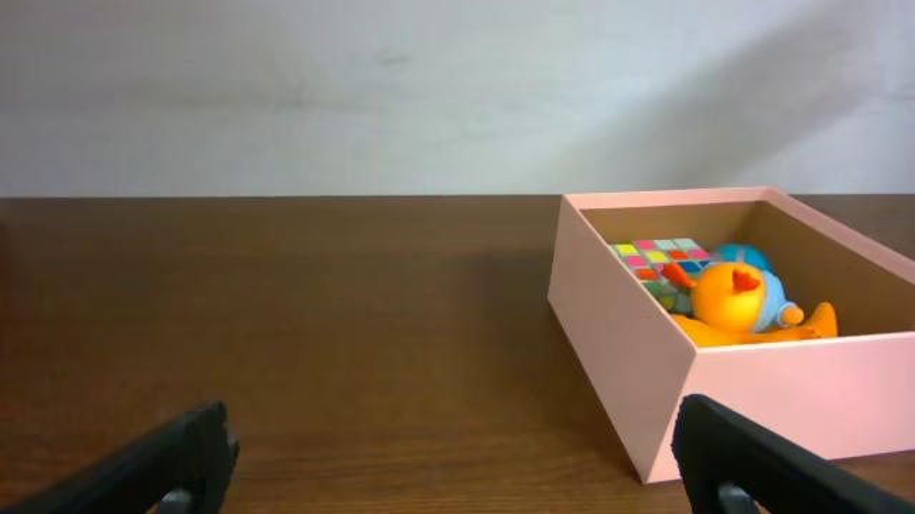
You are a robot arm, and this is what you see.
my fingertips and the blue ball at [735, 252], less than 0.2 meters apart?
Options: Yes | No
No
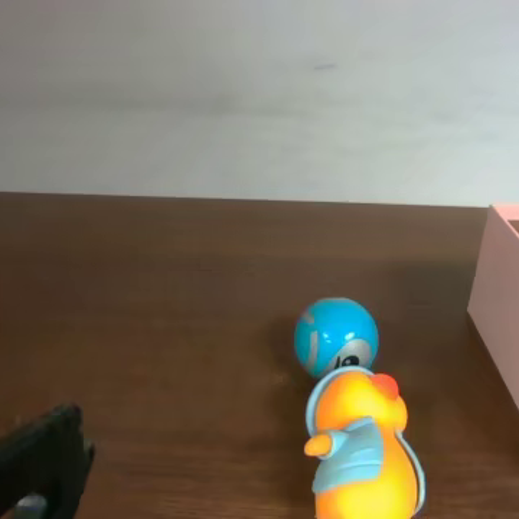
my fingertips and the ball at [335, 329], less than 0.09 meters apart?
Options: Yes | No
No
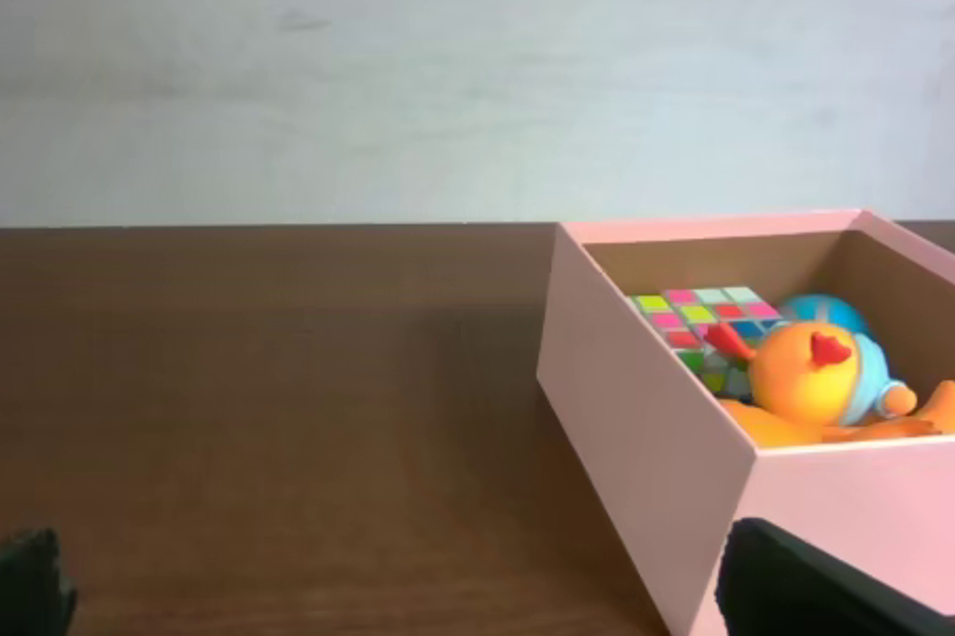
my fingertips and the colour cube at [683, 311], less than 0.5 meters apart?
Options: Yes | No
Yes
